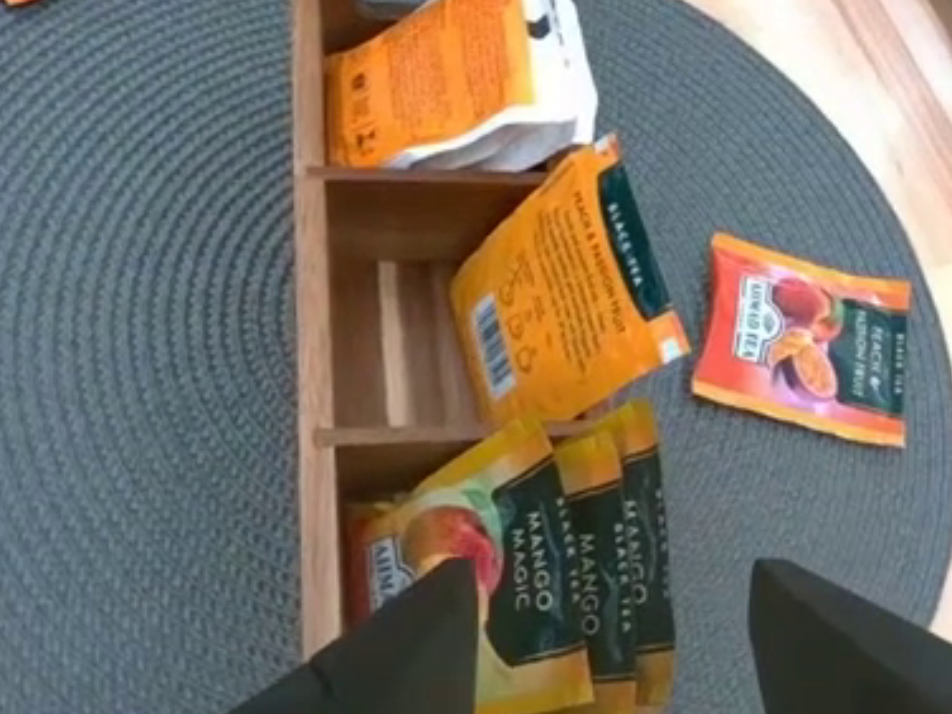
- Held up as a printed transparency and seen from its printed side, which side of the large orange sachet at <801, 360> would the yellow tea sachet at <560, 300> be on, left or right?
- left
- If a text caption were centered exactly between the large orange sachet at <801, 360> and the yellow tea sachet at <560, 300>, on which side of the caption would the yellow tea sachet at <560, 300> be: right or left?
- left
